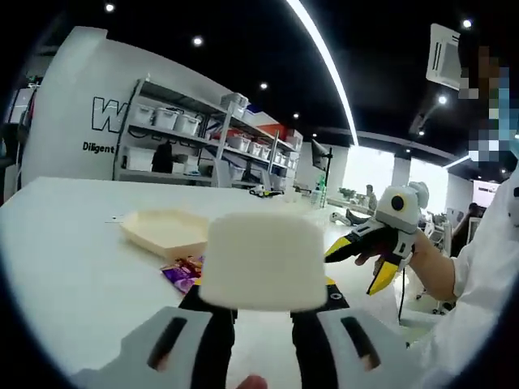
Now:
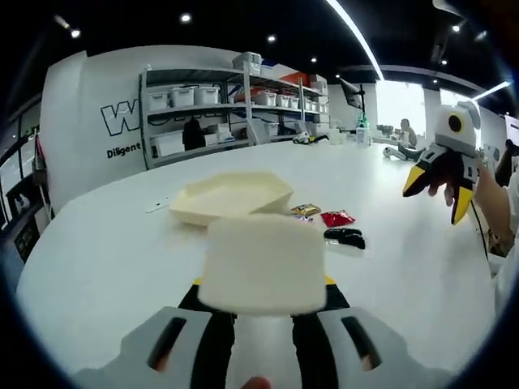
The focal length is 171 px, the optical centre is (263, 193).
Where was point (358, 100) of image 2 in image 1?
[324, 162]
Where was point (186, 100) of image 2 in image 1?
[167, 123]
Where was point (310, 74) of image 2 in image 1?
[289, 128]
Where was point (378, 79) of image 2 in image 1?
[352, 143]
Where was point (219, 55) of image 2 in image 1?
[212, 88]
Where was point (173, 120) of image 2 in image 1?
[150, 137]
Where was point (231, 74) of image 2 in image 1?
[215, 111]
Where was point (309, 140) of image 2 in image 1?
[264, 194]
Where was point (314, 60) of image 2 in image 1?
[296, 115]
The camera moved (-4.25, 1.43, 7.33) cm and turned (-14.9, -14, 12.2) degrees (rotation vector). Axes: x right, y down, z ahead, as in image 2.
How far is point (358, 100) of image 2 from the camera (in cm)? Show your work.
Match in image 1: (324, 162)
Lens distortion: too large to triangulate
Estimated depth ~ 165.5 cm
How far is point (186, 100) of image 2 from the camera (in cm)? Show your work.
Match in image 1: (167, 123)
Lens distortion: too large to triangulate
Estimated depth ~ 167.3 cm
